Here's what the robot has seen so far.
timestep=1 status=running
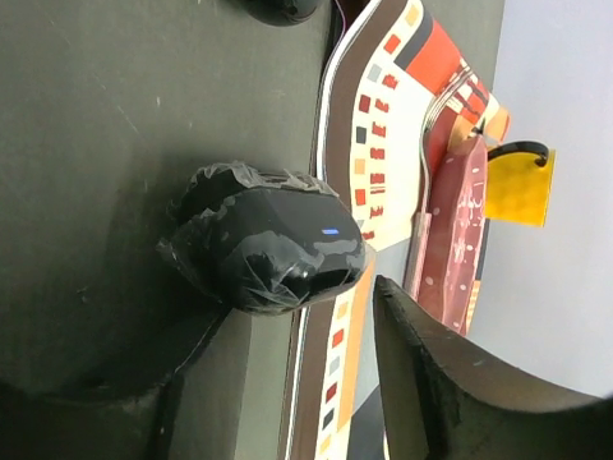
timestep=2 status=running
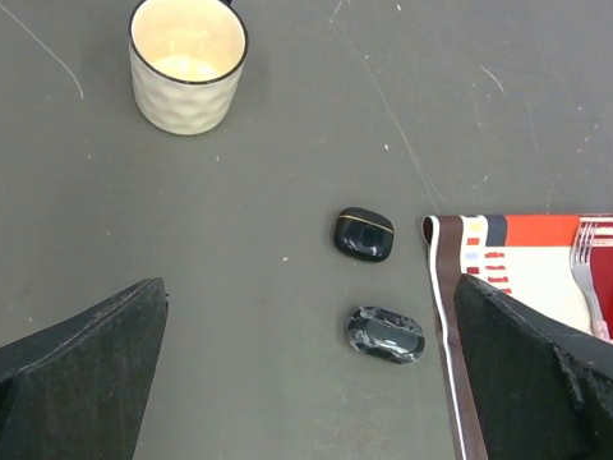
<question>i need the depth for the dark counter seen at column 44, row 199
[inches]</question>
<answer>~15.3in</answer>
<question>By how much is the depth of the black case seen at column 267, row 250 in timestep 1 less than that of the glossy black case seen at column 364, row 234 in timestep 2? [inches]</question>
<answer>12.9in</answer>
